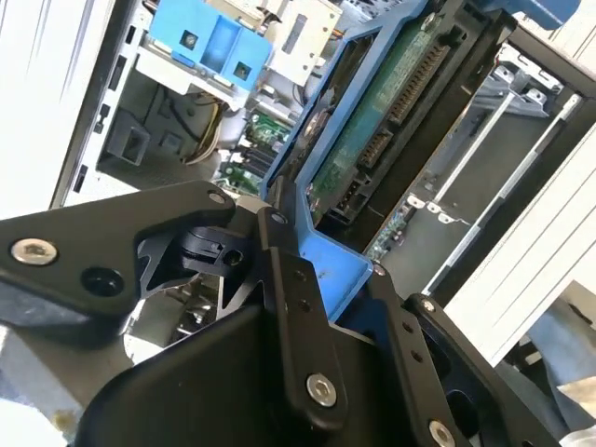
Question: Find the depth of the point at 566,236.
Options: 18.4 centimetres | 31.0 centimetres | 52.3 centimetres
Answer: 52.3 centimetres

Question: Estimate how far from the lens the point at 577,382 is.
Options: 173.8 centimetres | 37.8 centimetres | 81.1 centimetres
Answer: 81.1 centimetres

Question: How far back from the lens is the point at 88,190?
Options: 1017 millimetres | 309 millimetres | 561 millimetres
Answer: 309 millimetres

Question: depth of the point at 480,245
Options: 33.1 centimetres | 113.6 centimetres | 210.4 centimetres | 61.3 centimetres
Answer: 33.1 centimetres

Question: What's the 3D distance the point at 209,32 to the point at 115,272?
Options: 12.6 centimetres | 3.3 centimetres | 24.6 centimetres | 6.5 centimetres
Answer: 24.6 centimetres

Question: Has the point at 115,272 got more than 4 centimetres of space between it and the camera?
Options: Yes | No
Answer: Yes

